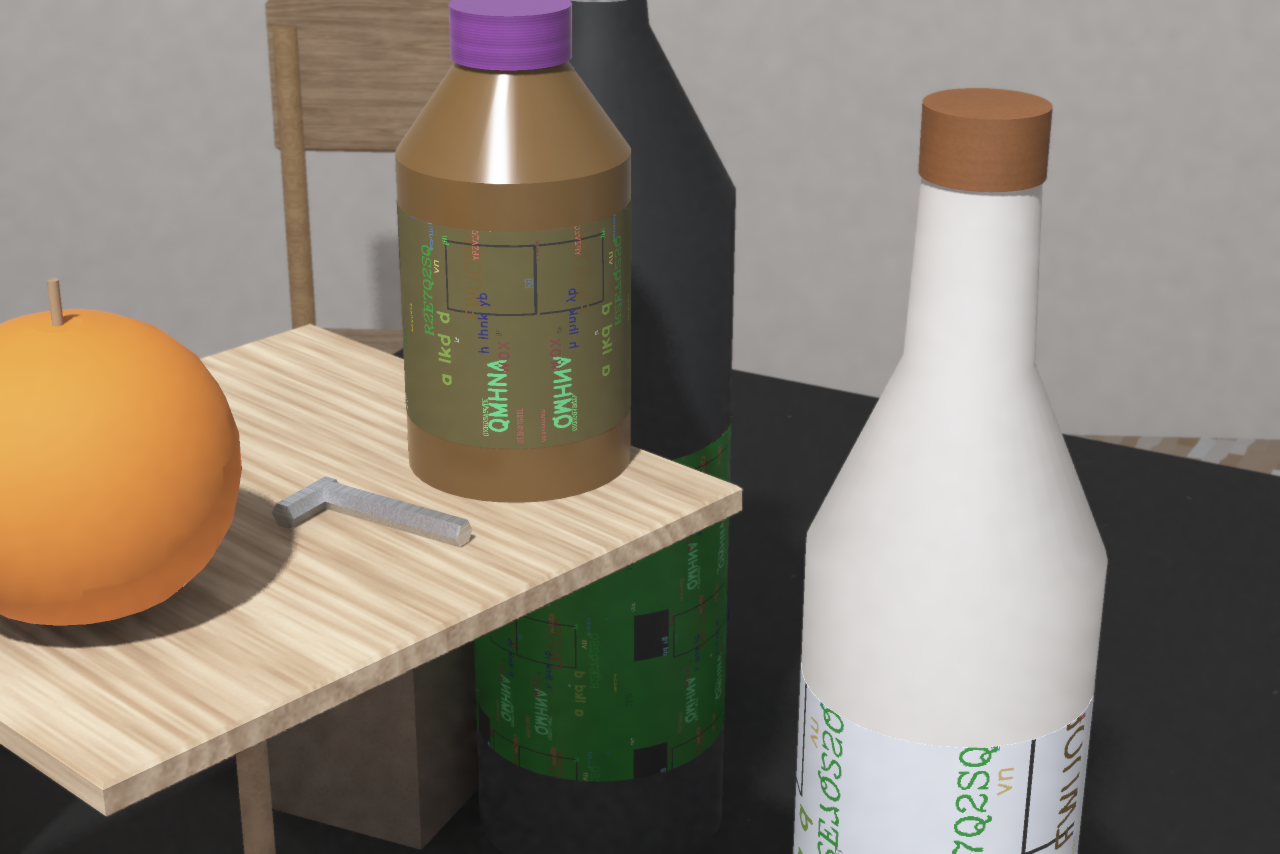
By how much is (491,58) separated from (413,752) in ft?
0.963

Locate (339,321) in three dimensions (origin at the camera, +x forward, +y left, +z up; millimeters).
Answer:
(3274, 483, 170)

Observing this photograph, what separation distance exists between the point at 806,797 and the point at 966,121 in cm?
18.5

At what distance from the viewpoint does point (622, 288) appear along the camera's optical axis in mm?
514

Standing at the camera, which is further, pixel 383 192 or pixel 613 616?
pixel 383 192

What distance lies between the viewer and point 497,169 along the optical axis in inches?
19.10

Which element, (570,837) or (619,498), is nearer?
(619,498)

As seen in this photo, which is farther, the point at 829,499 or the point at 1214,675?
the point at 1214,675

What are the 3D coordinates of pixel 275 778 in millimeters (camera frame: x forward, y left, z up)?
(730, 131, -126)

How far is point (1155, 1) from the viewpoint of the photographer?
3.006m

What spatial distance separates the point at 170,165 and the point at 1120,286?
1498mm

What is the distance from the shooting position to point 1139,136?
10.127ft

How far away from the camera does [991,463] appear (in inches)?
19.07

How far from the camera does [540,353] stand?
0.502 meters

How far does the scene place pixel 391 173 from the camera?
3172mm

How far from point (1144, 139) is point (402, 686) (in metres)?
2.597

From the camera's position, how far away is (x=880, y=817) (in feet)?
1.681
